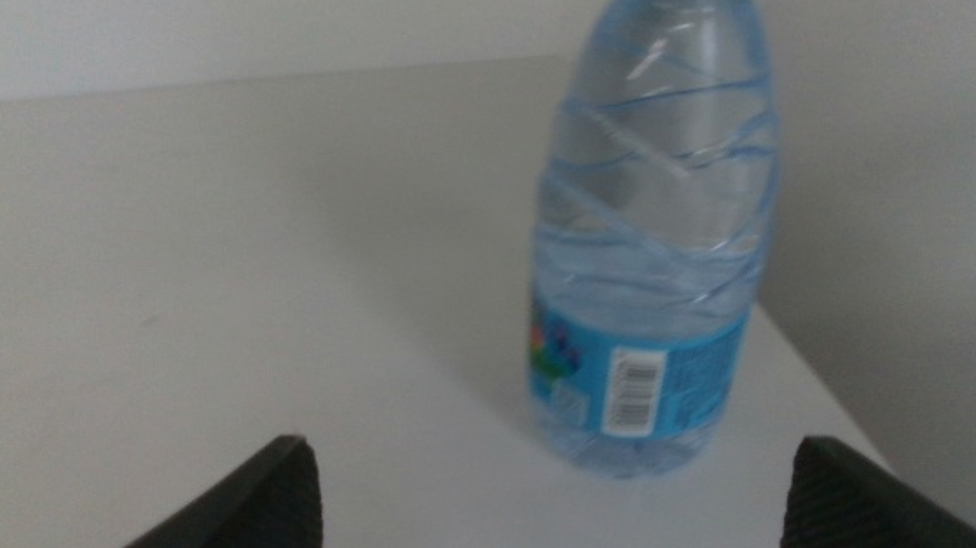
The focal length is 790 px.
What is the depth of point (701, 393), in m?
0.23
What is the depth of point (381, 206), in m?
0.38
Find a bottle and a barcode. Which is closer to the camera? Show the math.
Bottle: pixel (659, 180), depth ≈ 19.2 cm
Barcode: pixel (636, 365), depth ≈ 21.7 cm
Compare the depths: 19.2 < 21.7
Closer to the camera: bottle
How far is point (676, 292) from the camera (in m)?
0.20
